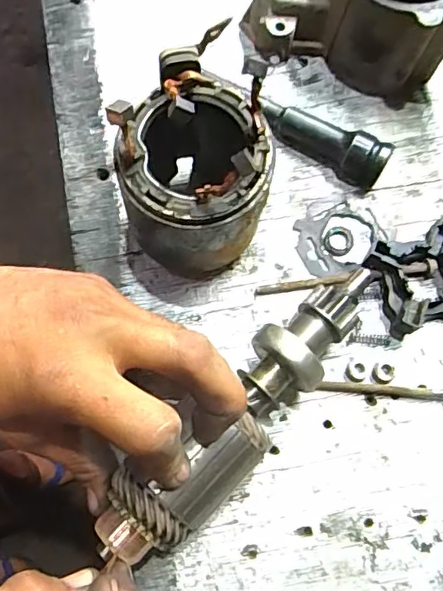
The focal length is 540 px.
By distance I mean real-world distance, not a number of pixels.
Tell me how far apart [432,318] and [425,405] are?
0.050m

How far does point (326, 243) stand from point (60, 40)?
0.217 m

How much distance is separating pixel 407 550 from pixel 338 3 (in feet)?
1.004

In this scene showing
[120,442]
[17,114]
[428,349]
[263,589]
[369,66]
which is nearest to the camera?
[120,442]

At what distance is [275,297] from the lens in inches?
12.36

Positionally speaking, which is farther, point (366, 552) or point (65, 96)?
point (65, 96)

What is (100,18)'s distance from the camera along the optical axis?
1.213 ft

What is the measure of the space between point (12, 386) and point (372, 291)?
0.676ft

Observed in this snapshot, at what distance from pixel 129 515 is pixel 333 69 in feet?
0.967

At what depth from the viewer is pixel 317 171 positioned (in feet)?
1.119

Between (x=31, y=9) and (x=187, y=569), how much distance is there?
1.572 m

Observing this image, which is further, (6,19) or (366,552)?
(6,19)

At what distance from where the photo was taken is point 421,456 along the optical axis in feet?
0.956

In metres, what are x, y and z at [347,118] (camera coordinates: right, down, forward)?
(0.078, -0.108, 0.353)

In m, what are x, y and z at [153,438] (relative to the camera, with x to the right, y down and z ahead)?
(-0.025, 0.052, 0.191)

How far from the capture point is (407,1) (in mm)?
304

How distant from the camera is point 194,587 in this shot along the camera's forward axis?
266 millimetres

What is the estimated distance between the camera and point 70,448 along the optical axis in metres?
0.246

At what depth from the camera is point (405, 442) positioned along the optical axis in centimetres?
29.3

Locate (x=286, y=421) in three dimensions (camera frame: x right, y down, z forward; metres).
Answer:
(0.036, 0.070, 0.294)

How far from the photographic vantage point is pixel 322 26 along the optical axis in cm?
34.8

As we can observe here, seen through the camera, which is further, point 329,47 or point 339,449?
point 329,47

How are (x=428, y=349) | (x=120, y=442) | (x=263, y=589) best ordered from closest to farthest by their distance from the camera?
(x=120, y=442), (x=263, y=589), (x=428, y=349)
